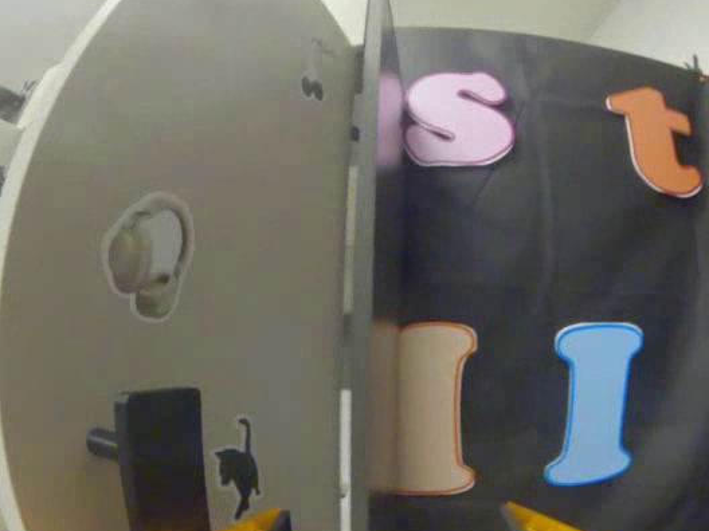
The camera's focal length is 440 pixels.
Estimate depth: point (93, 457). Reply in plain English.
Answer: Measured from the camera, point (93, 457) is 0.113 meters away.
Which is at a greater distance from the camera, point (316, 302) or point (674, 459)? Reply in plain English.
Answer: Depth comparison of point (316, 302) and point (674, 459): the farther is point (674, 459).
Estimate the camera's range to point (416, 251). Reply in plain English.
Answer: Seen from the camera, point (416, 251) lies at a depth of 0.670 meters.
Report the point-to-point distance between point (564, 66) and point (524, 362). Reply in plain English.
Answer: The vector from point (564, 66) to point (524, 362) has a length of 0.665 meters.
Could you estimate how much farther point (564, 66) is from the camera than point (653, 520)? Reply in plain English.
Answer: The front-to-back separation from point (653, 520) back to point (564, 66) is 0.189 meters.
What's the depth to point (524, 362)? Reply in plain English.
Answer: The camera is separated from point (524, 362) by 0.616 meters.
